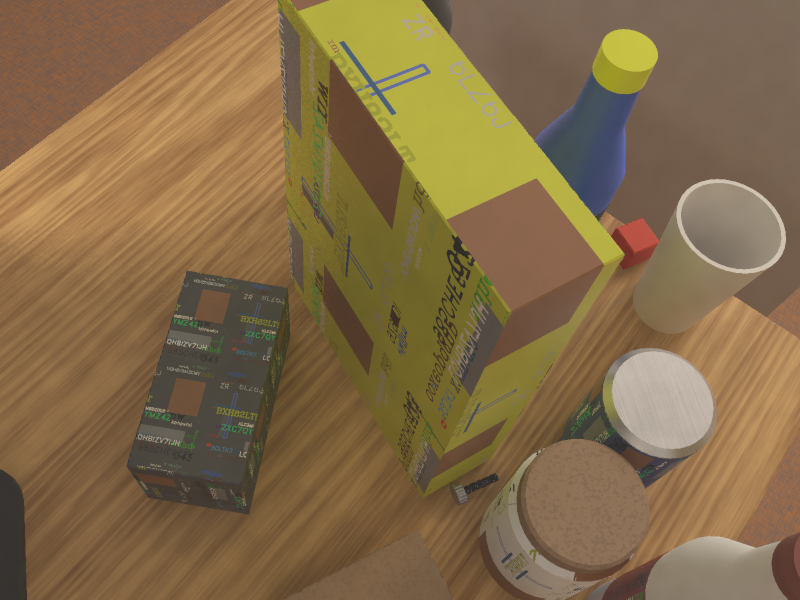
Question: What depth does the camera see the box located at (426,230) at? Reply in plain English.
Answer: Roughly 338 millimeters.

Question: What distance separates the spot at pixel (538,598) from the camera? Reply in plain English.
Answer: Close to 495 millimeters.

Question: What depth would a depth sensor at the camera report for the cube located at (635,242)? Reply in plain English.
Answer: About 623 millimeters from the camera.

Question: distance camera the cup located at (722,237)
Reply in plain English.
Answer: I'd estimate 584 millimeters.

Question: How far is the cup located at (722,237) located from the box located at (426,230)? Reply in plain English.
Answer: Looks like 330 millimeters.

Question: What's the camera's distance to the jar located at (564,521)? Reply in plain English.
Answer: Around 428 millimeters.

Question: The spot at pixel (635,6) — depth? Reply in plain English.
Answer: I'd estimate 897 millimeters.

